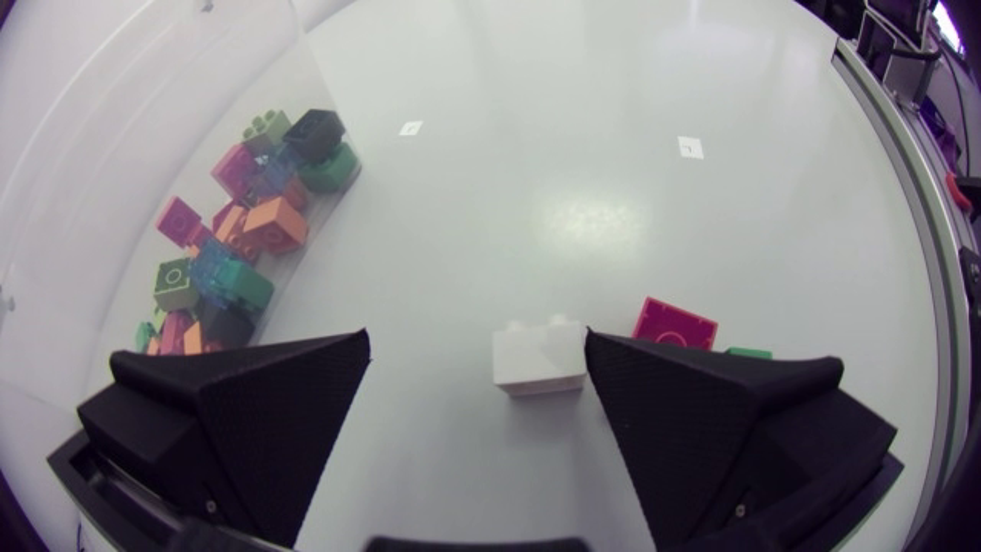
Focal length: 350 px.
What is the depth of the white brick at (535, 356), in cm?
11.9
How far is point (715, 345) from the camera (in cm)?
12.1
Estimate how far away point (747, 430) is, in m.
0.036
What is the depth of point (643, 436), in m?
0.068
